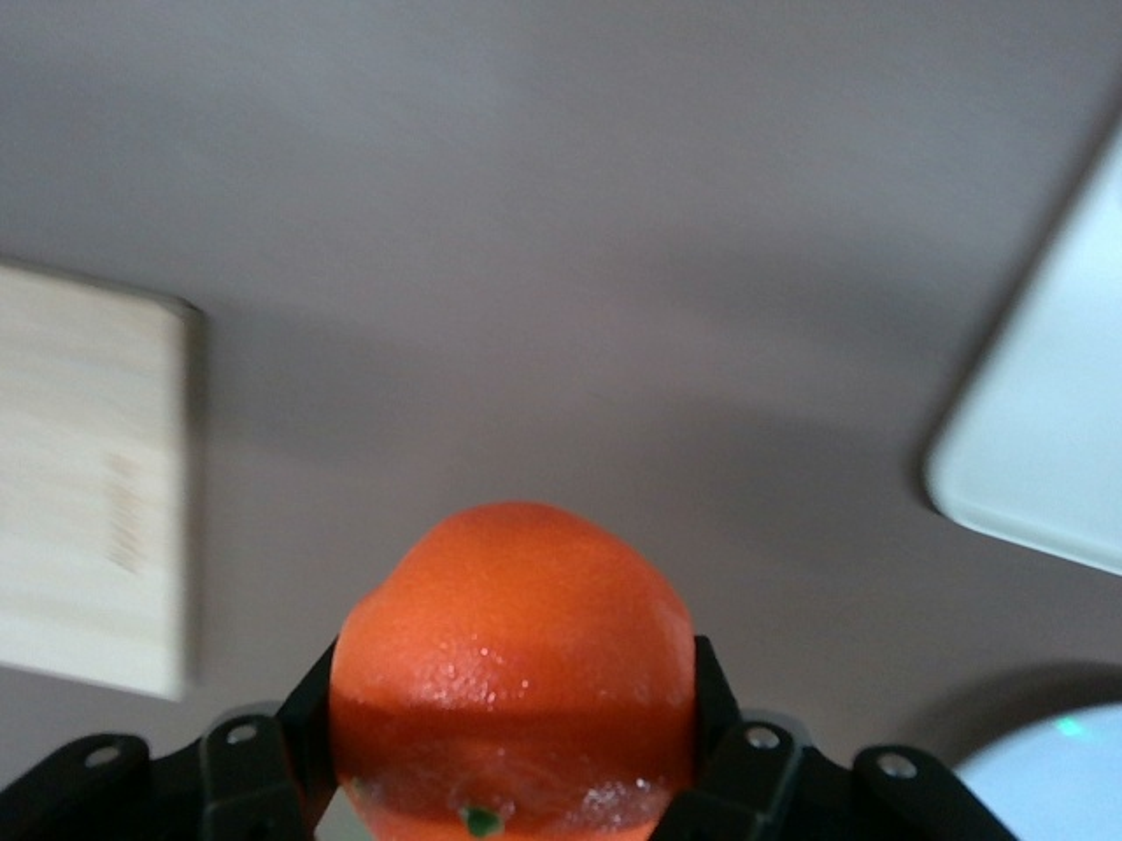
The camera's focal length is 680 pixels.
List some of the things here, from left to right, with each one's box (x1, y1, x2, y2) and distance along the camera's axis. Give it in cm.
1. wooden cutting board: [0, 263, 200, 697], 32.4 cm
2. white tray: [927, 128, 1122, 573], 33.1 cm

